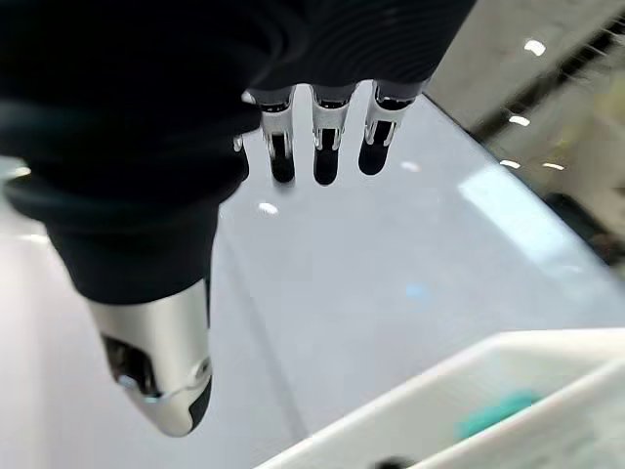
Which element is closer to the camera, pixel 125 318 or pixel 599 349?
pixel 125 318

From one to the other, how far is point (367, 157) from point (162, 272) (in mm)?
141

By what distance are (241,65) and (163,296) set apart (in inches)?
1.77

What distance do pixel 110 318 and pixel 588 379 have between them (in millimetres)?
278

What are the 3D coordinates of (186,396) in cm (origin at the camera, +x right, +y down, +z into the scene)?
(-2.9, 3.8, 7.9)

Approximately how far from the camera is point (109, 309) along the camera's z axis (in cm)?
6.0

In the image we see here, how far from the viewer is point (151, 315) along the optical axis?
0.062 m

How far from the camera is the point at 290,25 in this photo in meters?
0.059

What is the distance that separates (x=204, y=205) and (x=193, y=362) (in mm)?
41

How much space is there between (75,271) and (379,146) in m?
0.146

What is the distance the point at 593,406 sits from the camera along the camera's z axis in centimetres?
17.3

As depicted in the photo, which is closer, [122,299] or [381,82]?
[122,299]

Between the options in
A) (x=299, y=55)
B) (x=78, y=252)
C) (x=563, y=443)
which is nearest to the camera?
(x=78, y=252)

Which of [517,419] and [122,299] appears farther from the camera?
[517,419]

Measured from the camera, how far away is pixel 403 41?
0.245 feet

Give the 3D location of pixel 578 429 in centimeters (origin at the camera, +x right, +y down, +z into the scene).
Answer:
(15.5, 9.9, 16.6)

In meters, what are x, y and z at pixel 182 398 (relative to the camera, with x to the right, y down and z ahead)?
(-0.029, 0.038, 0.079)

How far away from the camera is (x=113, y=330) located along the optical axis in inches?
2.51

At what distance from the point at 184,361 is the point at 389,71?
3.66 inches

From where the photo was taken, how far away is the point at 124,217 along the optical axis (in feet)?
0.160

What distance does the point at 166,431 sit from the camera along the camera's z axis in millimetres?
86

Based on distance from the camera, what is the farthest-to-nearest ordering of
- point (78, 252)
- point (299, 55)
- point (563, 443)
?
point (563, 443)
point (299, 55)
point (78, 252)

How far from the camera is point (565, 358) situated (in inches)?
11.35
